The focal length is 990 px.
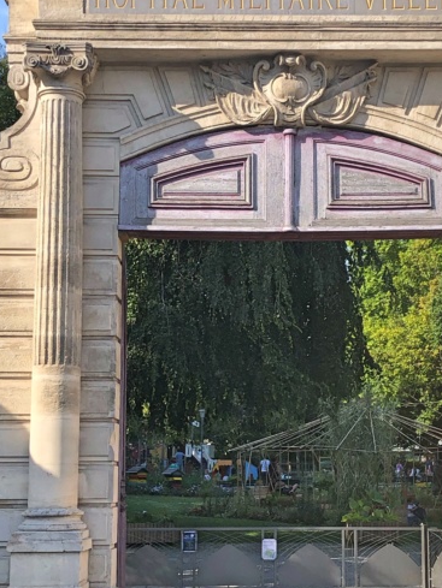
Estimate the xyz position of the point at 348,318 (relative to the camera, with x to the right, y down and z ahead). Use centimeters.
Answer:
(240, 45, 1848)

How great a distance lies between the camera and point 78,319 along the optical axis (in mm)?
9126

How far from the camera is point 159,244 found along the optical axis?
17.5m

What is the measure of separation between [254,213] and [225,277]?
724cm

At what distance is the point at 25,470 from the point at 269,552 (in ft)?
19.6

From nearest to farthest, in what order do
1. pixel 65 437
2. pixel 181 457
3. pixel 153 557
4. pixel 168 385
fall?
pixel 65 437 → pixel 153 557 → pixel 168 385 → pixel 181 457

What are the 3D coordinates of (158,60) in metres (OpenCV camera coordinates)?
(-0.60, -2.24, 9.60)

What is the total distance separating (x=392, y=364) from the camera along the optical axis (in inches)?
1419

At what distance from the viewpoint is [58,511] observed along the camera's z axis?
872 centimetres

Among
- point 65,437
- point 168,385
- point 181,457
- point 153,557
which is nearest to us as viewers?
point 65,437

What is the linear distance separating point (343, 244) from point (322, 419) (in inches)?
280

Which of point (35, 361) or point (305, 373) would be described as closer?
point (35, 361)

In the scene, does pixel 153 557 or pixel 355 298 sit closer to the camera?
pixel 153 557

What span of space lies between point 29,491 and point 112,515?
0.79m

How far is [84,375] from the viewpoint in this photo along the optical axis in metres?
9.20

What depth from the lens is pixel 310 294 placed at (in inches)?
708

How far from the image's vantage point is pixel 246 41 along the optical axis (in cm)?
940

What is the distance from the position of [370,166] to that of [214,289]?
7.06m

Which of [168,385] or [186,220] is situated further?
[168,385]

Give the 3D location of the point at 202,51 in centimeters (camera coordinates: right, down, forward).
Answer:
(-17, -229, 941)

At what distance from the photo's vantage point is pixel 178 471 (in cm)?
4498

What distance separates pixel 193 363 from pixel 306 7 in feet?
28.7

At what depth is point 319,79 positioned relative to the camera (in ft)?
31.4
